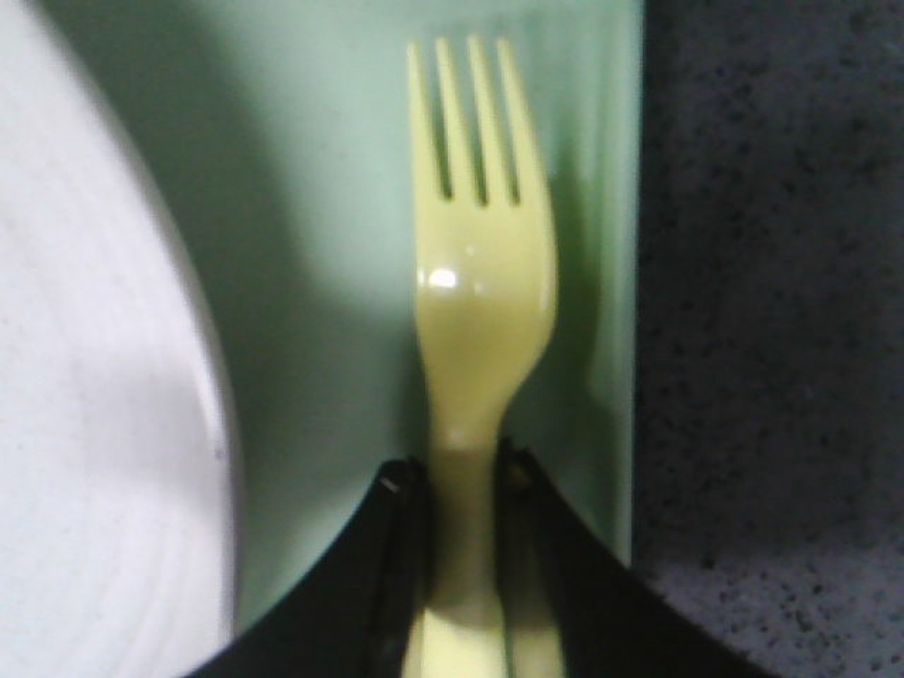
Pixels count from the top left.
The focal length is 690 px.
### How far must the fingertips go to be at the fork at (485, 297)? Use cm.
3.8 cm.

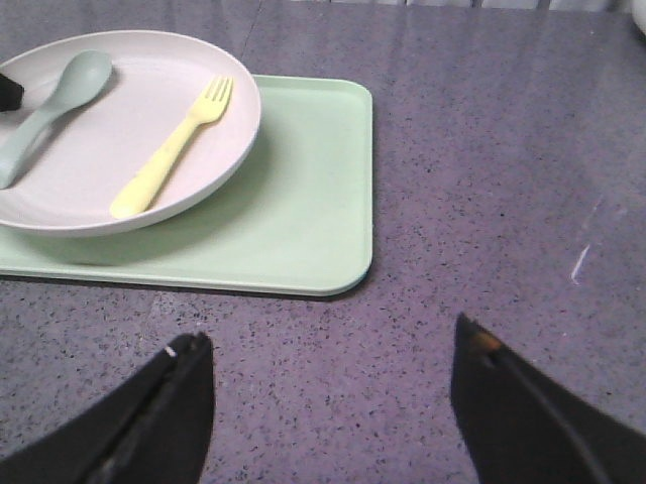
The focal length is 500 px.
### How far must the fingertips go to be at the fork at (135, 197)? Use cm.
28.9 cm.

